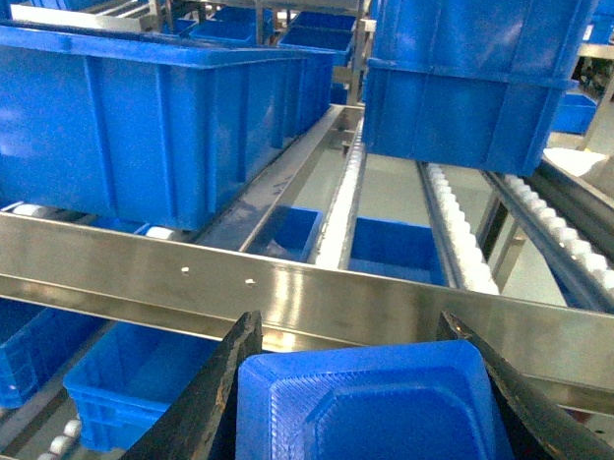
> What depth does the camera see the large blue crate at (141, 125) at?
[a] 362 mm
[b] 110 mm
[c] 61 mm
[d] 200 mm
[a] 362 mm
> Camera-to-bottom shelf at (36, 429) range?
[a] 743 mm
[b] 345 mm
[a] 743 mm
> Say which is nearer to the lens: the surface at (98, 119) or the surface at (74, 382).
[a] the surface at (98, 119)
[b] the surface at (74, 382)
[a] the surface at (98, 119)
